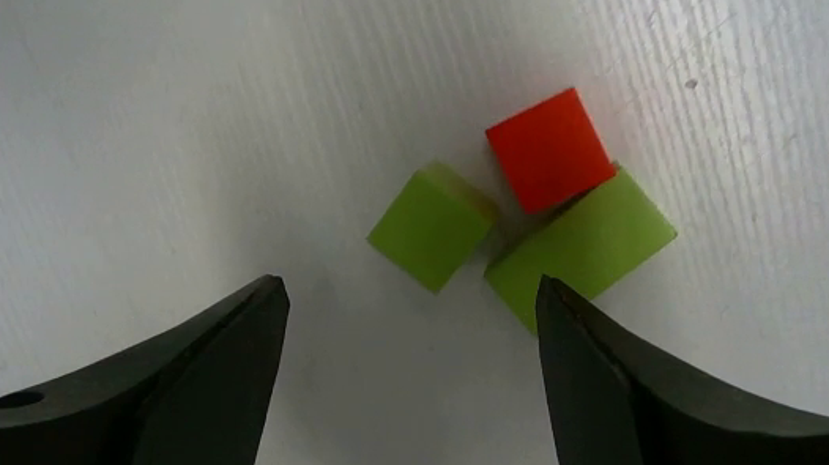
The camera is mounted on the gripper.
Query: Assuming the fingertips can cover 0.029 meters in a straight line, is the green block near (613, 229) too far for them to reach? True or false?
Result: true
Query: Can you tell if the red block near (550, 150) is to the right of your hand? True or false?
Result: true
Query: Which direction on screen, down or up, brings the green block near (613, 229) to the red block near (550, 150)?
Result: up
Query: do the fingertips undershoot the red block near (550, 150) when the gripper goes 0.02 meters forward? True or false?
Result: true
